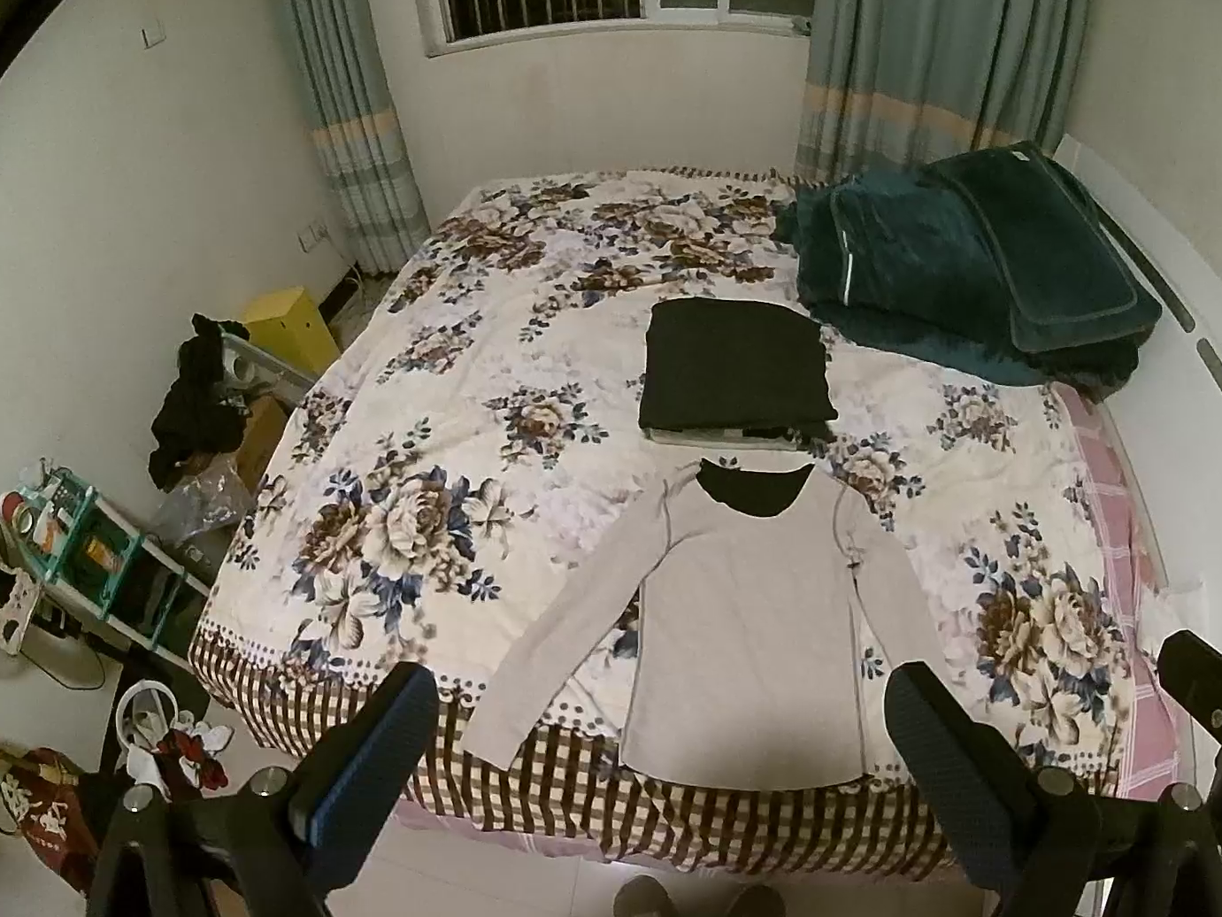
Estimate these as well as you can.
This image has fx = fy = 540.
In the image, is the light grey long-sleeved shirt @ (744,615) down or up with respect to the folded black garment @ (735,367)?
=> down
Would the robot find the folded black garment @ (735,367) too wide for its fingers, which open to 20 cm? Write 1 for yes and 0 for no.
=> 1
